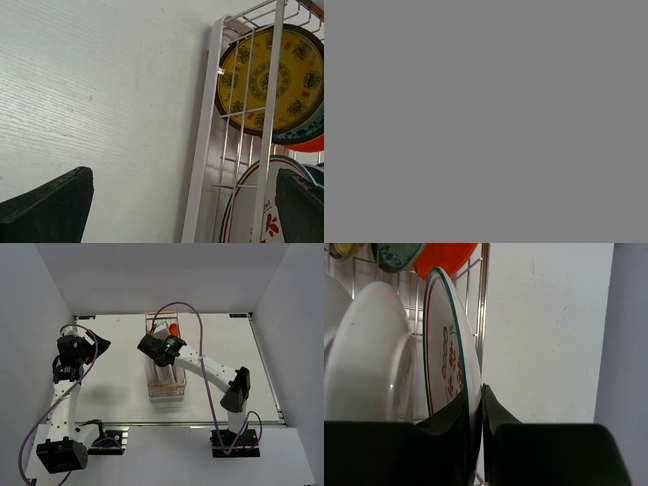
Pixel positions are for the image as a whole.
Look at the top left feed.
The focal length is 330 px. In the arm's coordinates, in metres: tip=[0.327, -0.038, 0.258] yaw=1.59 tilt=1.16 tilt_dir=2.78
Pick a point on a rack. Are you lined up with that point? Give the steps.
Rack: at (277, 59)
Spot straight below the gripper: (35, 179)
Offset right in the picture ≈ 0.201 m
Offset up in the picture ≈ 0.131 m
Picture right, in the arm's axes = (cos(yaw), sin(yaw)) = (cos(1.59), sin(1.59)) = (-0.019, 1.000)
Picture up, in the arm's axes = (-sin(yaw), cos(yaw)) = (-1.000, -0.019)
Move = offset right × picture right + offset up × picture up = 0.201 × (-0.019, 1.000) + 0.131 × (-1.000, -0.019) = (-0.135, 0.199) m
New position = tip + move = (0.327, -0.038) + (-0.135, 0.199) = (0.192, 0.161) m
Distance to move = √((-0.135)² + 0.199²) = 0.240 m
Lined up (within 0.02 m)? 0.240 ≥ 0.02, so no
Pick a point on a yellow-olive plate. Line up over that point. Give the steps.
Yellow-olive plate: at (296, 78)
Spot straight below the gripper: (35, 179)
Offset right in the picture ≈ 0.261 m
Offset up in the picture ≈ 0.127 m
Picture right, in the arm's axes = (cos(yaw), sin(yaw)) = (cos(1.59), sin(1.59)) = (-0.019, 1.000)
Picture up, in the arm's axes = (-sin(yaw), cos(yaw)) = (-1.000, -0.019)
Move = offset right × picture right + offset up × picture up = 0.261 × (-0.019, 1.000) + 0.127 × (-1.000, -0.019) = (-0.132, 0.259) m
New position = tip + move = (0.327, -0.038) + (-0.132, 0.259) = (0.195, 0.221) m
Distance to move = √((-0.132)² + 0.259²) = 0.291 m
Lined up before moving (within 0.02 m)? 0.291 ≥ 0.02, so no
